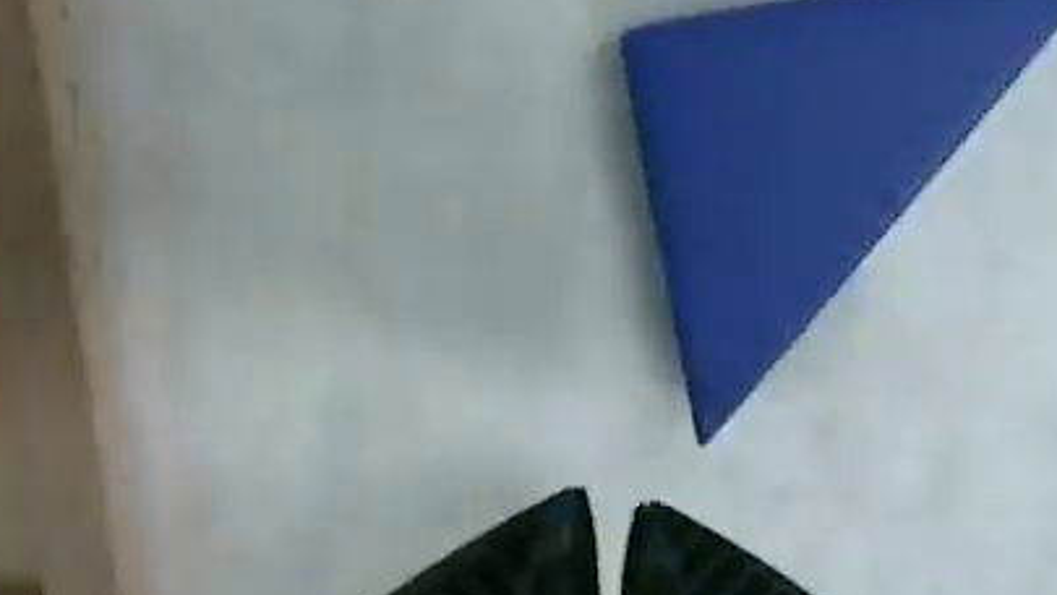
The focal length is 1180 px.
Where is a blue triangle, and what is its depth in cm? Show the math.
Position in the image: (794, 118)
Edges: (688, 18), (908, 203)
Size in pixels = √((908 - 688)² + (203 - 18)²) = 287 px
Actual size ≈ 3.2 cm
Distance = focal length × actual size / size in pixels = 1180 × 3.2 / 287 = 13.2 cm
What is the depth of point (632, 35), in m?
0.127
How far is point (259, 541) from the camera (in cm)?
15.9
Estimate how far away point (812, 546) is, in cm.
15.3
